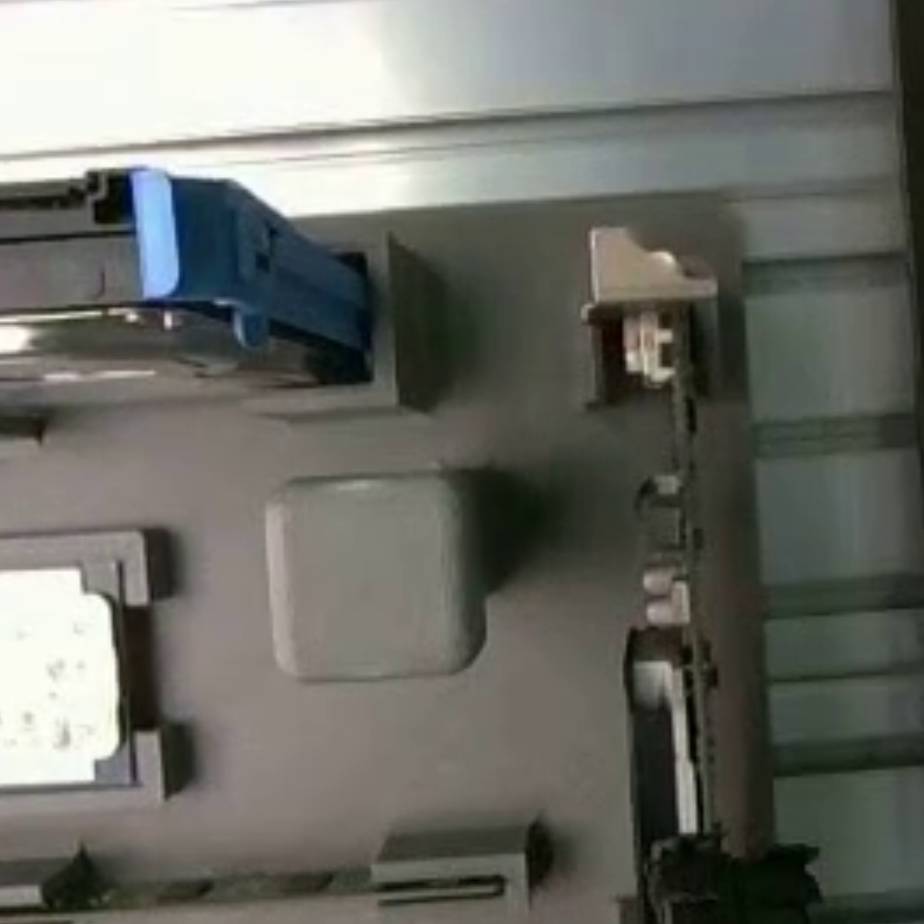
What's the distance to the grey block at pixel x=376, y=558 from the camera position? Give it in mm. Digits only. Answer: 193
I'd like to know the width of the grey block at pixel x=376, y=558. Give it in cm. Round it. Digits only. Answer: 3
